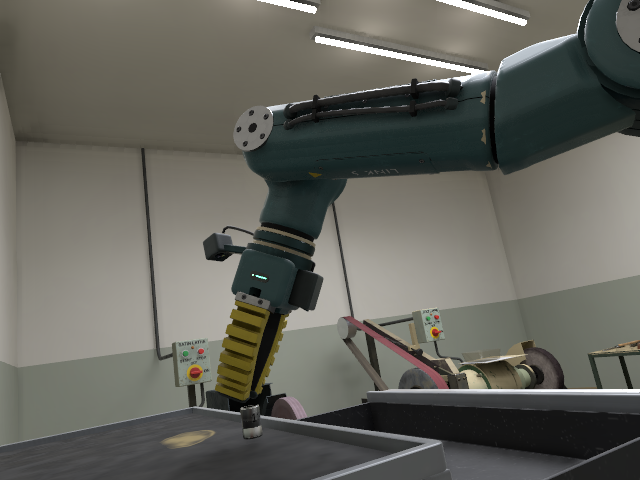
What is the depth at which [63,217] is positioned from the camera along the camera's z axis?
292.8 centimetres

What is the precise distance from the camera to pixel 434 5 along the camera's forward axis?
231.8 centimetres

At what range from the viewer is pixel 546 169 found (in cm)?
430.7

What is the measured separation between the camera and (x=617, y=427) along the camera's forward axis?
0.541 m

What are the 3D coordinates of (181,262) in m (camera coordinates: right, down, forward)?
(-0.956, 0.155, 3.193)

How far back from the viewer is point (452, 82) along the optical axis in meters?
0.313

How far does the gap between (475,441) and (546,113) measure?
1.986 ft

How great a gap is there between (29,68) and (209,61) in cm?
87.6

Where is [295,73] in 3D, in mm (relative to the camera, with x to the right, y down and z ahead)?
(-143, -970, 2695)

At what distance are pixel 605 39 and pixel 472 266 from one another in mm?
4419

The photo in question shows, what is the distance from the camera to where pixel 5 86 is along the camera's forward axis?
7.876 feet

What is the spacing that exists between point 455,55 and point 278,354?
2.297 meters

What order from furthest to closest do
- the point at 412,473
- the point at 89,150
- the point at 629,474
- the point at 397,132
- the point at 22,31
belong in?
the point at 89,150 > the point at 22,31 > the point at 629,474 > the point at 397,132 > the point at 412,473

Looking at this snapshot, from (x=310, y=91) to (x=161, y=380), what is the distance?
205.4 centimetres

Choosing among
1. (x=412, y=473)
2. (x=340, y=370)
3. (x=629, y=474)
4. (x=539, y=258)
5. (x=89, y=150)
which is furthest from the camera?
(x=539, y=258)

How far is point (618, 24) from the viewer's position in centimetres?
26.2

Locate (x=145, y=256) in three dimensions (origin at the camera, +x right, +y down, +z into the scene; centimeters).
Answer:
(-116.7, 11.0, 309.3)

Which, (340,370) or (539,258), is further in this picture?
(539,258)

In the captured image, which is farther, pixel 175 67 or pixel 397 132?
pixel 175 67

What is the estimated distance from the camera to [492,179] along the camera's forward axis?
485.3cm

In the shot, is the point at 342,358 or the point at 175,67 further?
the point at 342,358

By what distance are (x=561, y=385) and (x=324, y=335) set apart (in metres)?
1.624

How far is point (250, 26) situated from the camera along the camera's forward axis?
2.255 metres
